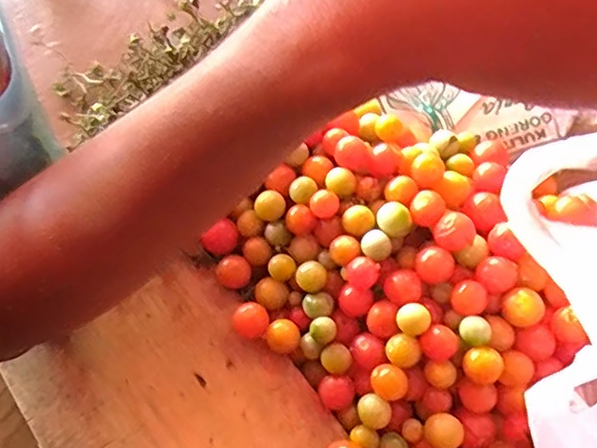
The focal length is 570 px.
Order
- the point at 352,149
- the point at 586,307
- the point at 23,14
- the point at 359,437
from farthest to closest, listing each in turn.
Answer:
the point at 23,14 > the point at 352,149 > the point at 359,437 > the point at 586,307

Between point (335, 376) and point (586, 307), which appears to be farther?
point (335, 376)

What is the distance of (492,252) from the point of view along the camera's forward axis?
315 millimetres

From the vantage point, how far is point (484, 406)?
30.2cm

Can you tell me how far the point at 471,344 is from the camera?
0.30 metres

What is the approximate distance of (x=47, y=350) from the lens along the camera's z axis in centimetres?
31.5

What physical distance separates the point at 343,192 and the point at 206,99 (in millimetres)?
190

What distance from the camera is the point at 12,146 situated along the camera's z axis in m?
0.25

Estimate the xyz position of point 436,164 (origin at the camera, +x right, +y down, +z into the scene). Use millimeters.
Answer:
(74, -33, 325)

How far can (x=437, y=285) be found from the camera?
1.018 ft

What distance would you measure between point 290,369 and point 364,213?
3.76 inches

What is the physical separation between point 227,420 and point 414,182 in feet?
0.54

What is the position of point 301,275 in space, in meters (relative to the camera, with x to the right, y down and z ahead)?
(0.001, 0.029, 0.319)

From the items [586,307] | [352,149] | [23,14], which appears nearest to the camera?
[586,307]

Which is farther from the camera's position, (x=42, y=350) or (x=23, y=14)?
(x=23, y=14)

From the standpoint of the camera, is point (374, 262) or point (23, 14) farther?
point (23, 14)

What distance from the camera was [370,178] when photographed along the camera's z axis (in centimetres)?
33.0

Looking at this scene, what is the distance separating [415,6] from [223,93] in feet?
0.17

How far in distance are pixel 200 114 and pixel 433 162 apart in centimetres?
20.1

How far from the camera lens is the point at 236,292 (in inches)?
13.29

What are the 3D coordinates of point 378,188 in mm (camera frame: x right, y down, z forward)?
(44, -20, 330)

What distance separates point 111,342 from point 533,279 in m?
0.23

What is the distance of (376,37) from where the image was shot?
0.391 ft
